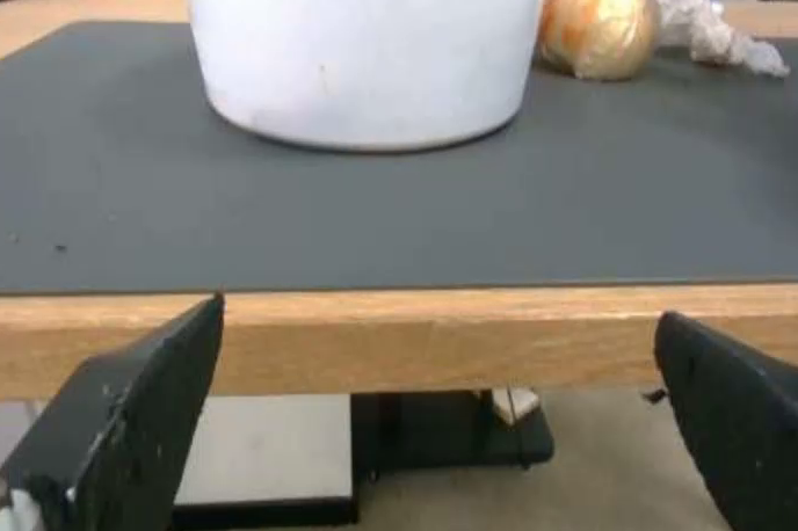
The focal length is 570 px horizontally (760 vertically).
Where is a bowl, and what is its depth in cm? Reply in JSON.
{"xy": [358, 29], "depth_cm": 23.7}
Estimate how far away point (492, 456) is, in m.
1.259
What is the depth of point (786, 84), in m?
0.407
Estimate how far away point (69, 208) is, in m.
0.220
